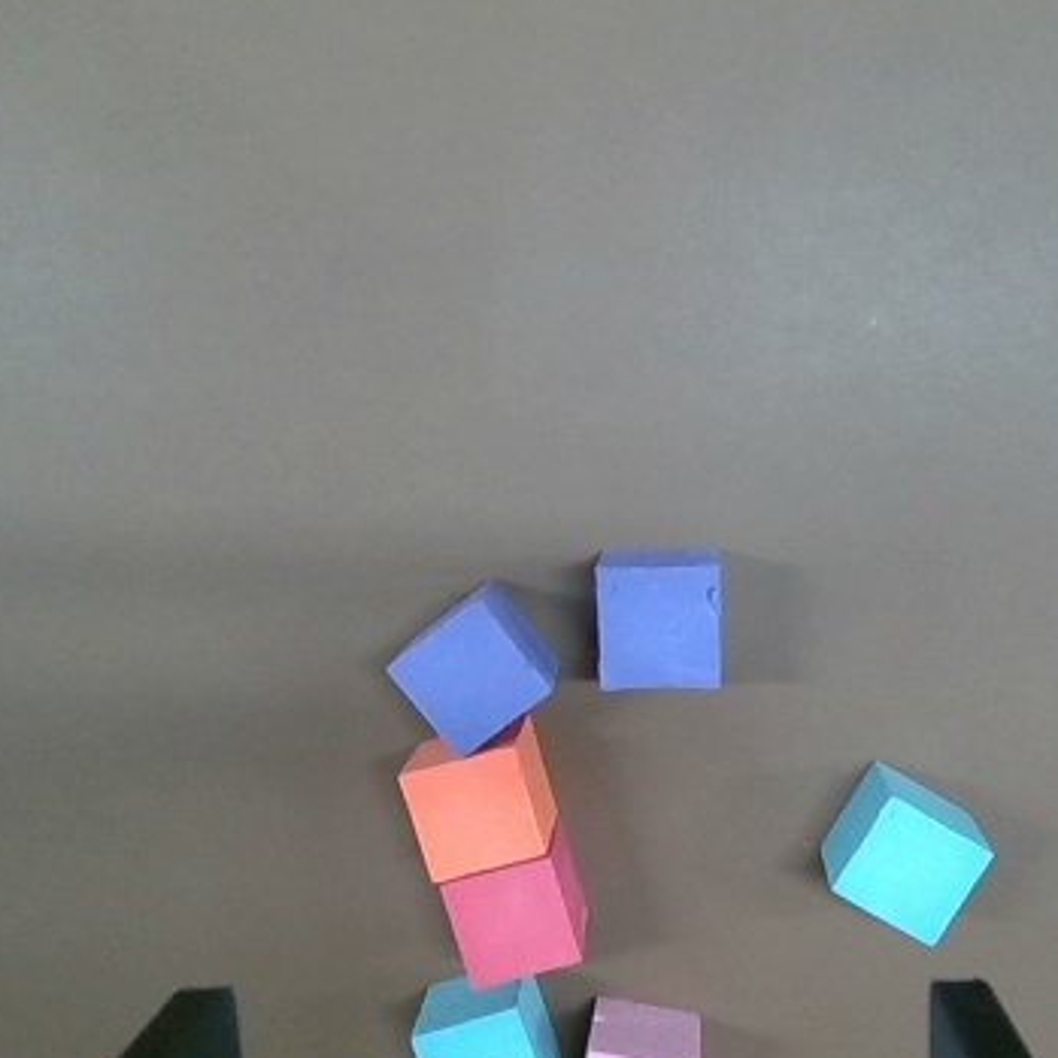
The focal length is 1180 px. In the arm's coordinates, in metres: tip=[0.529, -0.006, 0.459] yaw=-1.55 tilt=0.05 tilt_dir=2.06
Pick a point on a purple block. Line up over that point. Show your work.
Purple block: at (480, 665)
Where the gripper would land: (672, 580)
Error right in the image ≈ -0.093 m
Error up in the image ≈ -0.040 m
Image right, in the arm's axes = (cos(yaw), sin(yaw)) = (cos(-1.55), sin(-1.55)) = (0.021, -1.000)
Image up, in the arm's axes = (-sin(yaw), cos(yaw)) = (1.000, 0.021)
Move = error right × image right + error up × image up = -0.093 × (0.021, -1.000) + (-0.040) × (1.000, 0.021) = (-0.042, 0.092) m
New position = tip + move = (0.529, -0.006) + (-0.042, 0.092) = (0.487, 0.086) m
Length of the move = √((-0.042)² + 0.092²) = 0.101 m
Lined up before moving (within 0.02 m)? 0.101 ≥ 0.02, so no
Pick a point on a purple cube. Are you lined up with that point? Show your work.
Purple cube: at (662, 598)
Where the gripper would land: (672, 580)
Error right in the image ≈ -0.005 m
Error up in the image ≈ -0.009 m
Image right, in the arm's axes = (cos(yaw), sin(yaw)) = (cos(-1.55), sin(-1.55)) = (0.021, -1.000)
Image up, in the arm's axes = (-sin(yaw), cos(yaw)) = (1.000, 0.021)
Move = error right × image right + error up × image up = -0.005 × (0.021, -1.000) + (-0.009) × (1.000, 0.021) = (-0.009, 0.005) m
New position = tip + move = (0.529, -0.006) + (-0.009, 0.005) = (0.520, -0.001) m
Length of the move = √((-0.009)² + 0.005²) = 0.010 m
Lined up (within 0.02 m)? 0.010 < 0.02, so yes
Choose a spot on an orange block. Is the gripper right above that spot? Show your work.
Orange block: at (480, 807)
Where the gripper would land: (672, 580)
Error right in the image ≈ -0.096 m
Error up in the image ≈ -0.114 m
Image right, in the arm's axes = (cos(yaw), sin(yaw)) = (cos(-1.55), sin(-1.55)) = (0.021, -1.000)
Image up, in the arm's axes = (-sin(yaw), cos(yaw)) = (1.000, 0.021)
Move = error right × image right + error up × image up = -0.096 × (0.021, -1.000) + (-0.114) × (1.000, 0.021) = (-0.116, 0.094) m
New position = tip + move = (0.529, -0.006) + (-0.116, 0.094) = (0.413, 0.088) m
Length of the move = √((-0.116)² + 0.094²) = 0.149 m
Lined up (within 0.02 m)? 0.149 ≥ 0.02, so no
